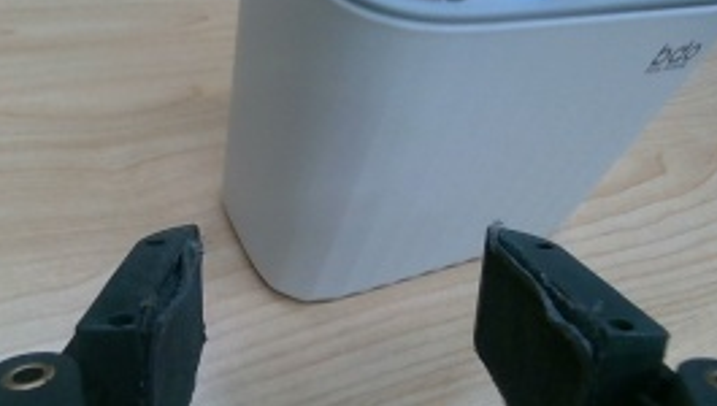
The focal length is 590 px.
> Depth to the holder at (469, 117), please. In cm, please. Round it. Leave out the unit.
16
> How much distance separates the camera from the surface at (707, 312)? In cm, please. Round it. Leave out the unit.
26
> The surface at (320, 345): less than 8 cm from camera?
no
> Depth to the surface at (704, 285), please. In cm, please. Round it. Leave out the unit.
27
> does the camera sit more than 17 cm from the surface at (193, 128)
yes
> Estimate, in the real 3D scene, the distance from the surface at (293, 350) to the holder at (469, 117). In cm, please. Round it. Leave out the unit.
9
